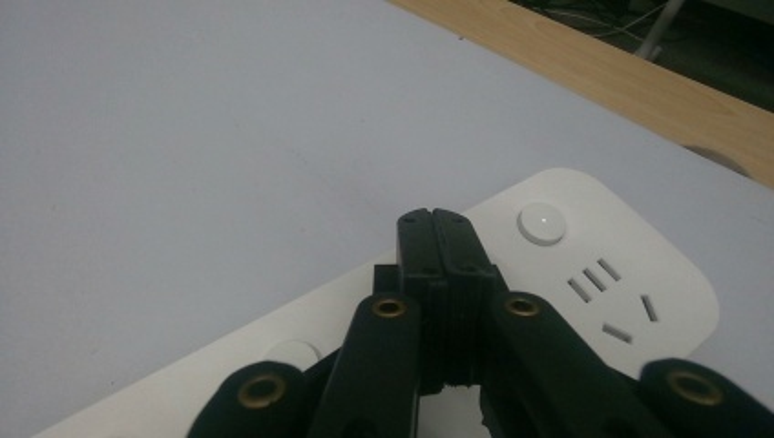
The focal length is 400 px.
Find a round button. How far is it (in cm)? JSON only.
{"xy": [543, 223], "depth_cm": 12.1}
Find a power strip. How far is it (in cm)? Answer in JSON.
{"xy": [583, 274], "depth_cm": 11.5}
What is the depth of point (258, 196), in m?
0.157
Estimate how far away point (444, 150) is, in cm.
17.6
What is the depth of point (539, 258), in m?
0.116
